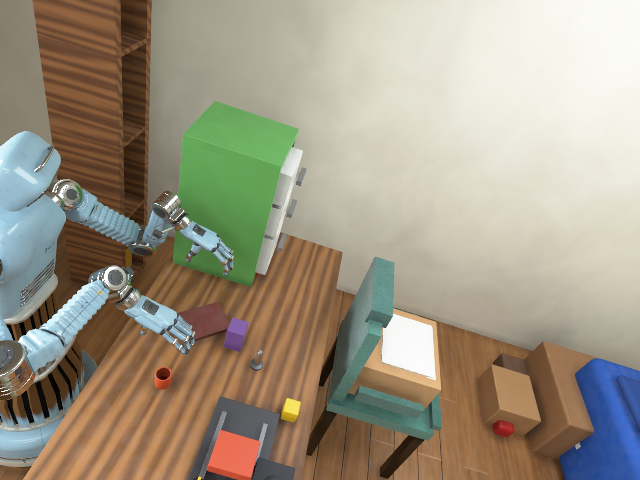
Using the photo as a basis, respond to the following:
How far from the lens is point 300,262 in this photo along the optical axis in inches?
76.83

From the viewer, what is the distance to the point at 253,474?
117.7 cm

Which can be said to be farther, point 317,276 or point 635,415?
point 635,415

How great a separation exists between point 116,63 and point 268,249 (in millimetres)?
895

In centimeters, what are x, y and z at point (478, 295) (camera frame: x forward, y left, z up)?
(278.3, -102.7, -36.0)

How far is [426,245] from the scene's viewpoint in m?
2.605

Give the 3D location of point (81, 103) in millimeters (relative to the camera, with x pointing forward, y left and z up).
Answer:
(1726, 958, 548)

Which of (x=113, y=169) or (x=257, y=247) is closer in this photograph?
(x=257, y=247)

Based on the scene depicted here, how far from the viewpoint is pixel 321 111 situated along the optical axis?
2.194m

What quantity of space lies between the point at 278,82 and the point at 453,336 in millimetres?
1977

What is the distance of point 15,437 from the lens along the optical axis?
5.188 feet

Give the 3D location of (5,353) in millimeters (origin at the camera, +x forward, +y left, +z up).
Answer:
(860, 629, -227)

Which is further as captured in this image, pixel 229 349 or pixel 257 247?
pixel 257 247

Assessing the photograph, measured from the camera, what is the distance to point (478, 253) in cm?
258.1

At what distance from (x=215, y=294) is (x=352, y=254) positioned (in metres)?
1.228

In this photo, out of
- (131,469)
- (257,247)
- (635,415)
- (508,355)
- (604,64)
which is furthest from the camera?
(508,355)

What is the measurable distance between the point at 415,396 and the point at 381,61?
148.7cm

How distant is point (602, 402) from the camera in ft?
7.251

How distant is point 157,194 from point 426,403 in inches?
77.70

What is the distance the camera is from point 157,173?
2.590 metres

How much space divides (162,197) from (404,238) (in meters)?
1.624

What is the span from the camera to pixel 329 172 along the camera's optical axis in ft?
7.882

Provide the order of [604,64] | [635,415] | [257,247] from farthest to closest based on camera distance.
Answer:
[635,415] > [604,64] > [257,247]
